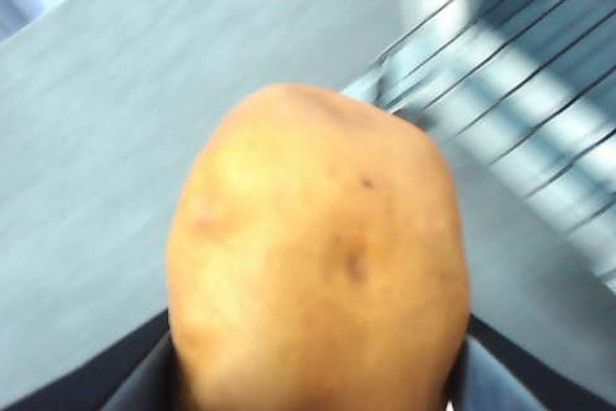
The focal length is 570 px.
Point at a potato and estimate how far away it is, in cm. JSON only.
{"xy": [317, 278], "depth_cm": 8.9}
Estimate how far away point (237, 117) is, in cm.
10.4
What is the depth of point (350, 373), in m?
0.090
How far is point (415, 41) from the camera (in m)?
0.345
